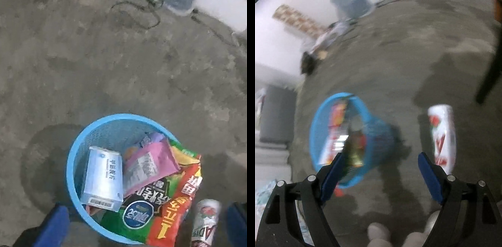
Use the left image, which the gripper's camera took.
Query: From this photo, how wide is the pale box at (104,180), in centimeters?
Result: 7.5
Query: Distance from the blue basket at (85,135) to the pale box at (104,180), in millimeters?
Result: 90
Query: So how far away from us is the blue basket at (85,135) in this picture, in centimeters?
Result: 41.8
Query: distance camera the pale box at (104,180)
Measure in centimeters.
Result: 41.8
